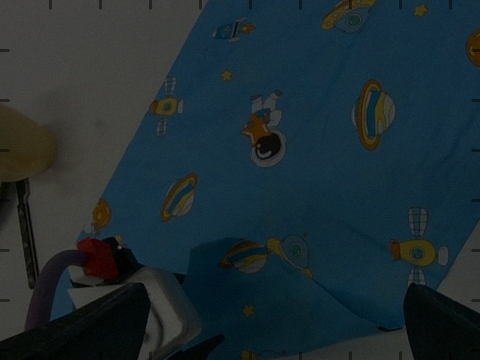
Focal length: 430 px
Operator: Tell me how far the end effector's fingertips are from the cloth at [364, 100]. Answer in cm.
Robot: 27.8 cm.
